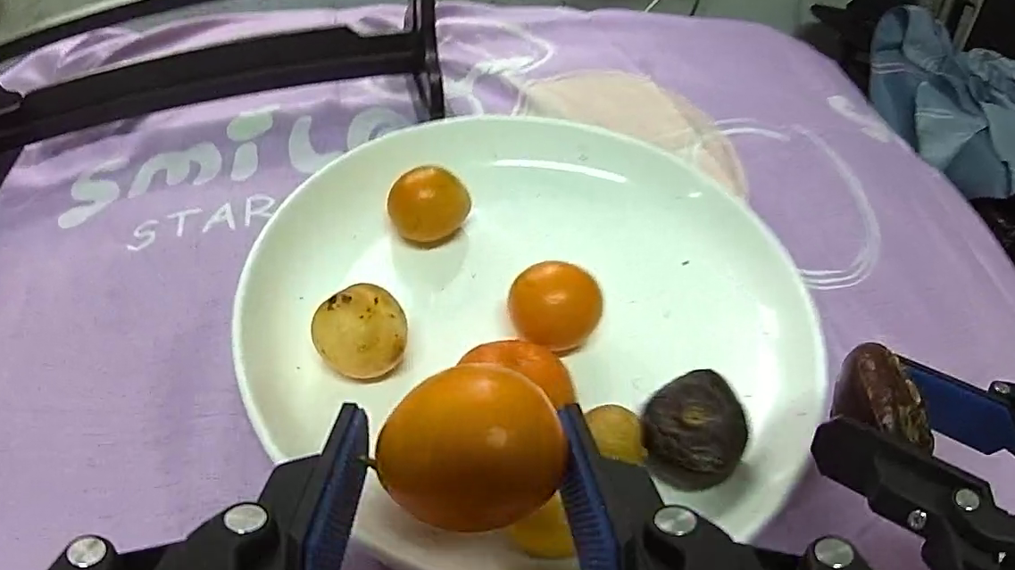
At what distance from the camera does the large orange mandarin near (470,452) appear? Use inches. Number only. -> 3.8
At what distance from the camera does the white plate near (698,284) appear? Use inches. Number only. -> 10.3
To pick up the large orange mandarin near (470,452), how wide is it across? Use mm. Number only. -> 37
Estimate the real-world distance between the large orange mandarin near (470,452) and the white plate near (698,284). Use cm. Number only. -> 20.6
